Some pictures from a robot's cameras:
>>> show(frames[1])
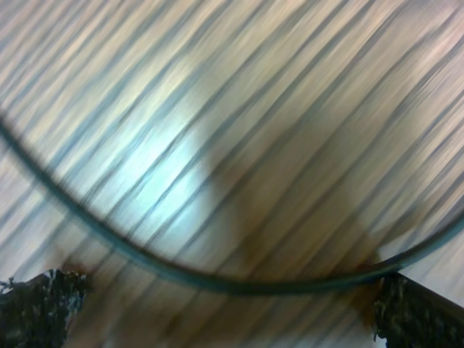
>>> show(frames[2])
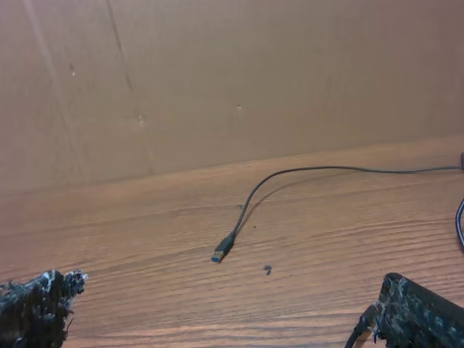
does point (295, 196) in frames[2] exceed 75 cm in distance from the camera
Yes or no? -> No
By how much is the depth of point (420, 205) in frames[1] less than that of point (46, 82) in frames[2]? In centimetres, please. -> 48.0 cm
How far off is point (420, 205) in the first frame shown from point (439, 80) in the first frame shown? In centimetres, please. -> 3.8 cm
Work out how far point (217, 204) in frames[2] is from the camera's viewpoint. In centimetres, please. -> 50.2 cm
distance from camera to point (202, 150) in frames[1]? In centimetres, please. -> 9.7 cm
